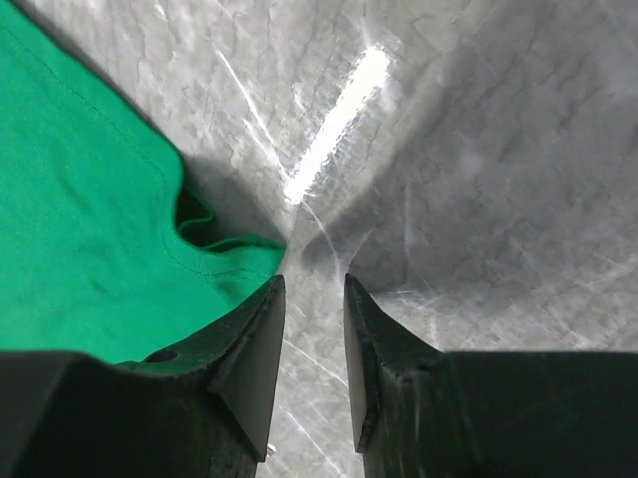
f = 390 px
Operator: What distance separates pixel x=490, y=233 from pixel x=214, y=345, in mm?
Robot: 82
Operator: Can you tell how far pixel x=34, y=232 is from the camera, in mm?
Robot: 236
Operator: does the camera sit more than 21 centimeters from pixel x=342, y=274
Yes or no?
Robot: no
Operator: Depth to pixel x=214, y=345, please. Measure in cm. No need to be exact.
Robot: 8
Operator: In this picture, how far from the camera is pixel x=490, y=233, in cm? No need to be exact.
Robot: 12
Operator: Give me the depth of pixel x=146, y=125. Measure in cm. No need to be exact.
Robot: 15
